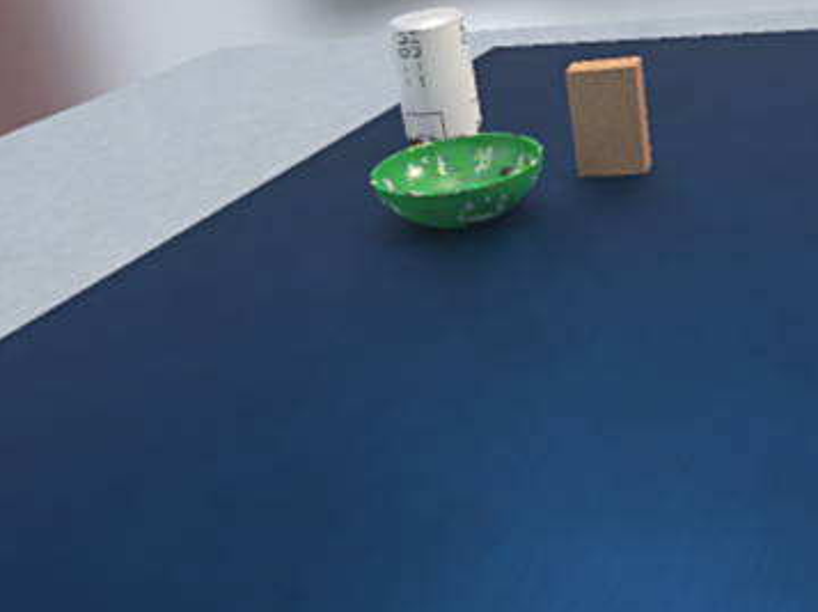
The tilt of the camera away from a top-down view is 64 deg.
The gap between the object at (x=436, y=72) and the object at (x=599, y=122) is 0.114 metres.
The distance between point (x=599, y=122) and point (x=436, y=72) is 0.155 metres.
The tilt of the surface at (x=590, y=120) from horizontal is 90 deg.
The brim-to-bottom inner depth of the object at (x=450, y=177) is 0.033 metres.
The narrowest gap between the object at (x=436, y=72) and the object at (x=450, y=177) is 0.048 metres.
